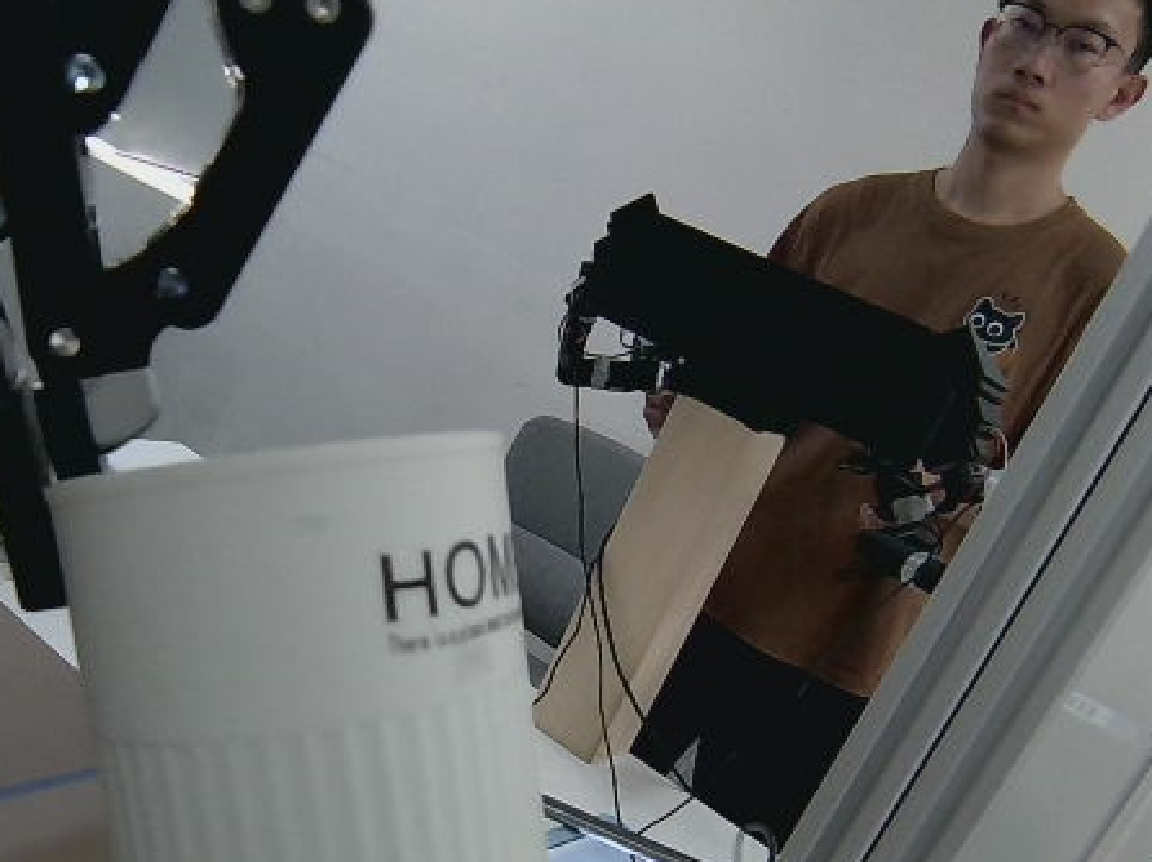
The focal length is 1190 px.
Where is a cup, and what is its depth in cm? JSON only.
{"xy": [298, 628], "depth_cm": 19.1}
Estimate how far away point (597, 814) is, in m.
1.187
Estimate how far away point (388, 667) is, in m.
0.196
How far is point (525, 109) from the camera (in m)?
2.746
